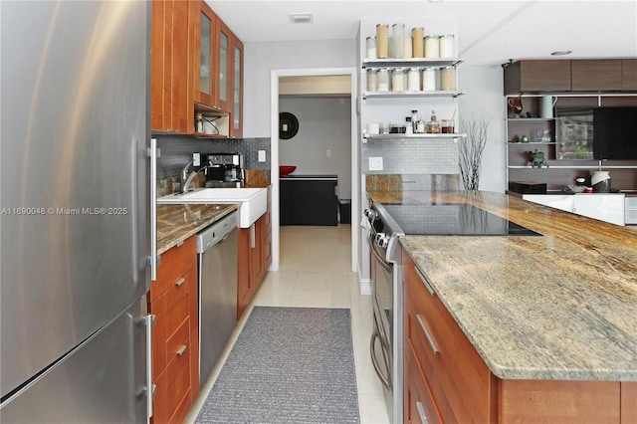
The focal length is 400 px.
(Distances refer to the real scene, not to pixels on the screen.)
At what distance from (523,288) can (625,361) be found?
30 centimetres

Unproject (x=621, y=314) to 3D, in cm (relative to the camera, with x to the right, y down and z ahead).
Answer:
(54, 18, 70)

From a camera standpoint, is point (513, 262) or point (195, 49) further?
point (195, 49)

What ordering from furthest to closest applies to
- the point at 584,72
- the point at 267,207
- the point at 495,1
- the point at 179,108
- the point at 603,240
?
the point at 584,72 > the point at 267,207 > the point at 495,1 > the point at 179,108 > the point at 603,240

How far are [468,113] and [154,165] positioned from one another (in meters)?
4.38

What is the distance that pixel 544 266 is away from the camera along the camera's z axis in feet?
3.32

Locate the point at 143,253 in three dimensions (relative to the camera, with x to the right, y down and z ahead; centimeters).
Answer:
(-48, 11, 110)

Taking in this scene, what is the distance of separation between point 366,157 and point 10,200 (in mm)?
2853

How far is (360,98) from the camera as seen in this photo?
3.30 m

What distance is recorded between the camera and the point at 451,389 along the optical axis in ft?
2.69

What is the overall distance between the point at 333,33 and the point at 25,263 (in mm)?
3348

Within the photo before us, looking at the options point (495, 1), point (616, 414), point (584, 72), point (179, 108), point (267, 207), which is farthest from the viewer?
point (584, 72)

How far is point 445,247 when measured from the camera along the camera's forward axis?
1.23 m

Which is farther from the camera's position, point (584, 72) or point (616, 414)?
point (584, 72)

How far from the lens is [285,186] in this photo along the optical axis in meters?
6.86

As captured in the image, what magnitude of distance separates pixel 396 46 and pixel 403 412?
2599 mm

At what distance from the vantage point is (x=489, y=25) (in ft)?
10.8

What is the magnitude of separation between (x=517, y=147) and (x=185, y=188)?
384 centimetres

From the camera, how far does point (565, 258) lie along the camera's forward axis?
109 cm

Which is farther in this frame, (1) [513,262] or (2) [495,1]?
(2) [495,1]

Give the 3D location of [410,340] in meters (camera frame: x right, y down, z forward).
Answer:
(0.29, 0.41, 1.26)

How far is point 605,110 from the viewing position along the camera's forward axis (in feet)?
15.2

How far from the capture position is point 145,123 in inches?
42.8
